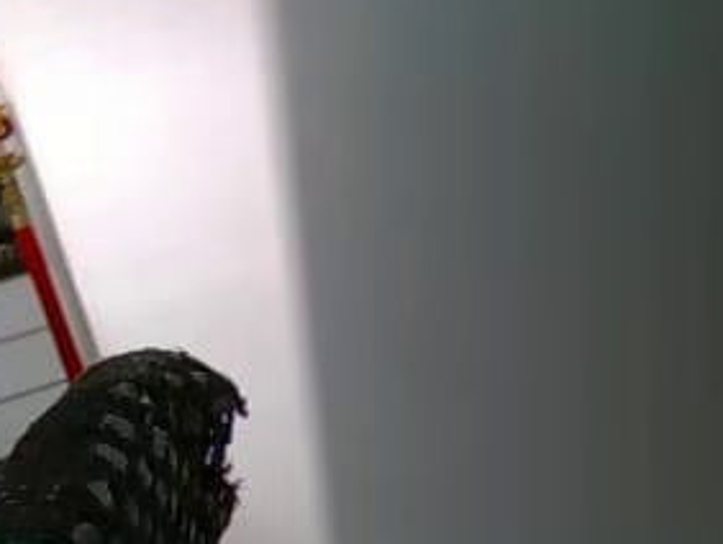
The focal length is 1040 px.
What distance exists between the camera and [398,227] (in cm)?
5.8

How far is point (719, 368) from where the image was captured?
52 millimetres

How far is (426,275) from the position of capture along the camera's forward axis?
58 mm

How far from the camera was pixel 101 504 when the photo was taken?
0.07m

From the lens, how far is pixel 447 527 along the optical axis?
6.2 centimetres

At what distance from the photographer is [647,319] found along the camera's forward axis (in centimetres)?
5.3

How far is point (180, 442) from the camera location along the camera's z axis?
9.2cm

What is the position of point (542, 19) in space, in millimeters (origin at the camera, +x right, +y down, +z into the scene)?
(9, -12, 51)

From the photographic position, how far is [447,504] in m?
0.06

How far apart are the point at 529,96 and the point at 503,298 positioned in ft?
0.04

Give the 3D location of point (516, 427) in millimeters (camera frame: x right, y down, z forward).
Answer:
(9, 9, 57)

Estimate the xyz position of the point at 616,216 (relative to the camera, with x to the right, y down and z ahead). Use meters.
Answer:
(0.013, -0.003, 0.051)

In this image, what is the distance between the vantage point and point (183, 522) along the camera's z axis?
0.08 metres
